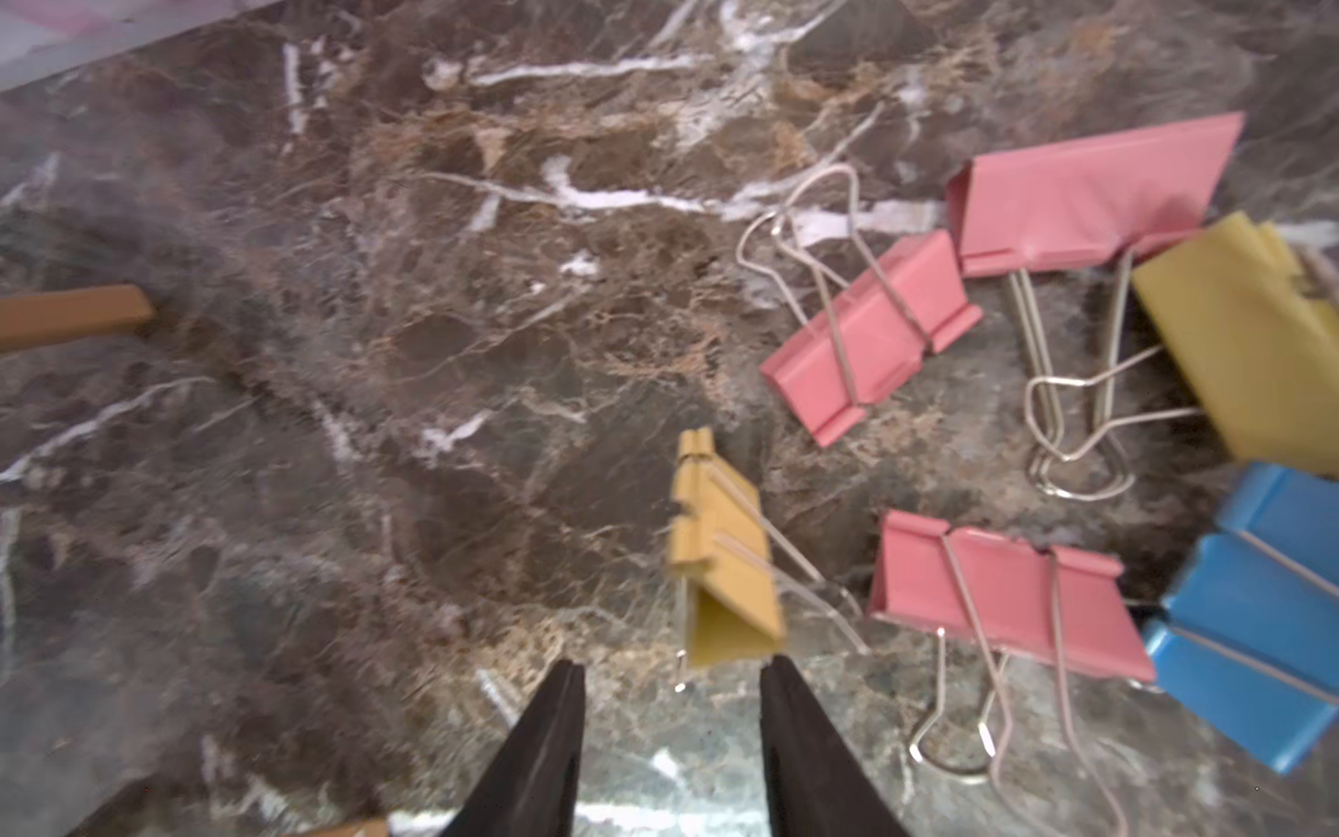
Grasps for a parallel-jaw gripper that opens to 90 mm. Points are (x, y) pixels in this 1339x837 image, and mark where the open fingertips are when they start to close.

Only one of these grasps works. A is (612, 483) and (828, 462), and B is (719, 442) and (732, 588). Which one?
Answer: A

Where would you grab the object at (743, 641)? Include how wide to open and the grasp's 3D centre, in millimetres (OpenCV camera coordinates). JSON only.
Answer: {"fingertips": [[633, 392], [810, 722]], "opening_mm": 89, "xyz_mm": [13, 31, 122]}

